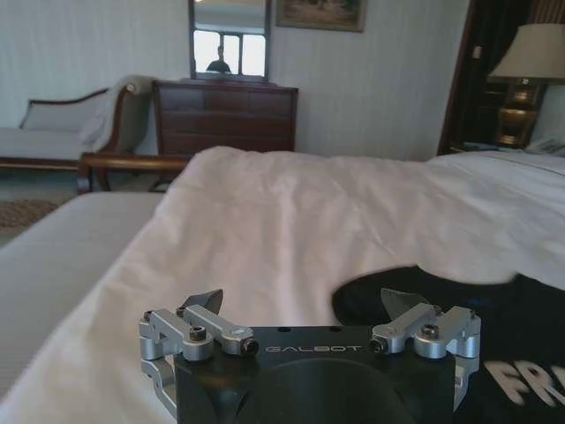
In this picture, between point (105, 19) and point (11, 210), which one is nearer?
point (11, 210)

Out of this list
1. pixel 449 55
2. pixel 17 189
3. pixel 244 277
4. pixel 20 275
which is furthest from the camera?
pixel 449 55

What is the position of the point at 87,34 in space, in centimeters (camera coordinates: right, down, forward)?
(-165.9, -154.0, 291.6)

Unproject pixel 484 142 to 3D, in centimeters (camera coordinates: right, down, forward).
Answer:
(193.4, -71.1, 334.1)

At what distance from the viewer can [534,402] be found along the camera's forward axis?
0.344m

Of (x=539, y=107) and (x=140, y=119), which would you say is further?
(x=140, y=119)

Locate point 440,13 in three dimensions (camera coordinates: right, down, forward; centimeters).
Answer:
(142.4, -183.9, 313.4)

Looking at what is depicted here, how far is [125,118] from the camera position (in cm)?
260.3

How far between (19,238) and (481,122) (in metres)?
3.630

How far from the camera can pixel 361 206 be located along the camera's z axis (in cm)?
85.9

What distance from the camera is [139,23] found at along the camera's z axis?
292.4 centimetres

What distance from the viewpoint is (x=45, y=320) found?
678 mm

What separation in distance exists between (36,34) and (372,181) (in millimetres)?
3250

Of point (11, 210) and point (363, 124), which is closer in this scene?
point (11, 210)

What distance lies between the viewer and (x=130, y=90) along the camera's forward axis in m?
2.454

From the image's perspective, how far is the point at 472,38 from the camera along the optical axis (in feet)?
10.083

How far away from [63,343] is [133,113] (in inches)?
105.85

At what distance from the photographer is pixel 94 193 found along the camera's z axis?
1397 mm

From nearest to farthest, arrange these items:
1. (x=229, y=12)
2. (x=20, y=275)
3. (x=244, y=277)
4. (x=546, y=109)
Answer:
(x=244, y=277) < (x=20, y=275) < (x=546, y=109) < (x=229, y=12)

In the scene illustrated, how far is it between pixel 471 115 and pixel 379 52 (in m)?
1.062

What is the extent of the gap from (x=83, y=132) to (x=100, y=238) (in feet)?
6.648

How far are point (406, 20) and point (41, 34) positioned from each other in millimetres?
3148

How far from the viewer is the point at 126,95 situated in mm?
2486
